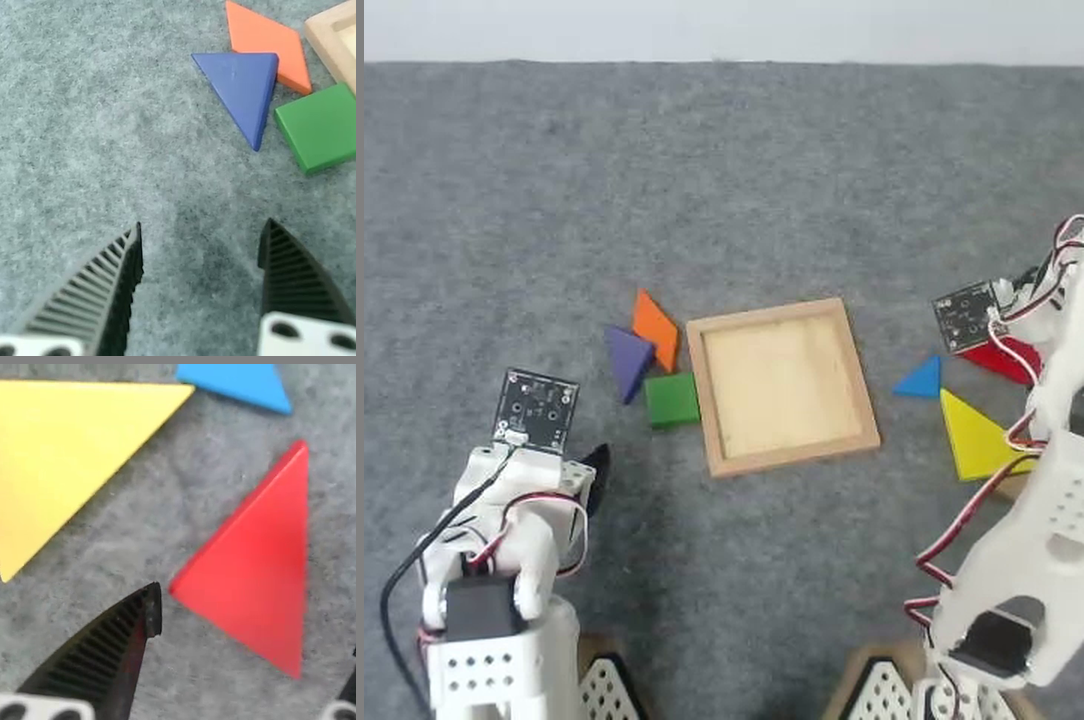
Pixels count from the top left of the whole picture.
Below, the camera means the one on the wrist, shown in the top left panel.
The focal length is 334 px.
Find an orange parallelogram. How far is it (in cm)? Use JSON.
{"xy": [266, 41], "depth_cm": 17.8}
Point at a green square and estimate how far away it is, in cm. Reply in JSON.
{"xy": [326, 125], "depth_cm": 15.6}
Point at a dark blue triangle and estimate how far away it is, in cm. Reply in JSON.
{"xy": [241, 86], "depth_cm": 17.0}
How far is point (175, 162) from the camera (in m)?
0.176
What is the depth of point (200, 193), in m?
0.167
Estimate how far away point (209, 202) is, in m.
0.165
